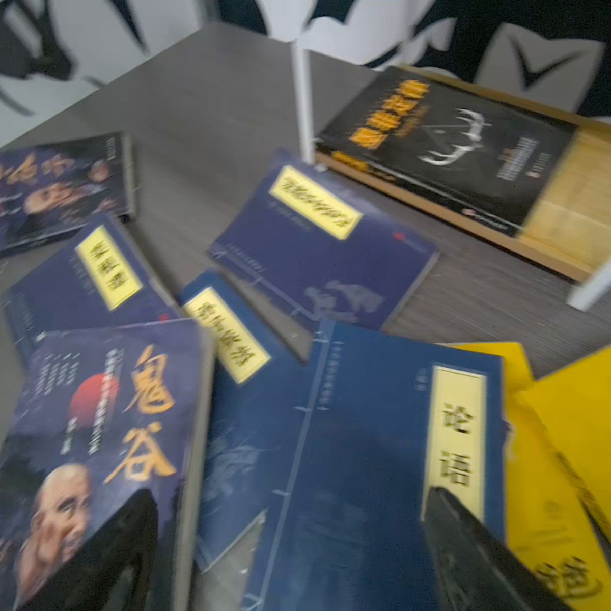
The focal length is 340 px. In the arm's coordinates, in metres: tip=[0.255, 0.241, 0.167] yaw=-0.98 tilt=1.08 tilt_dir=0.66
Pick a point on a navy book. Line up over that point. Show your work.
Navy book: at (375, 449)
Where the gripper would land: (314, 536)
Gap right in the image ≈ 0.039 m
Gap up in the image ≈ 0.042 m
Image right, in the arm's axes = (cos(yaw), sin(yaw)) = (cos(-0.98), sin(-0.98)) = (0.557, -0.830)
Image up, in the arm's axes = (-sin(yaw), cos(yaw)) = (0.830, 0.557)
Move = gap right × image right + gap up × image up = 0.039 × (0.557, -0.830) + 0.042 × (0.830, 0.557) = (0.057, -0.009) m
Target = tip + move = (0.255, 0.241) + (0.057, -0.009) = (0.312, 0.232) m
Distance to move = √(0.057² + (-0.009)²) = 0.058 m
Lined up to begin with (within 0.02 m)? 0.058 ≥ 0.02, so no
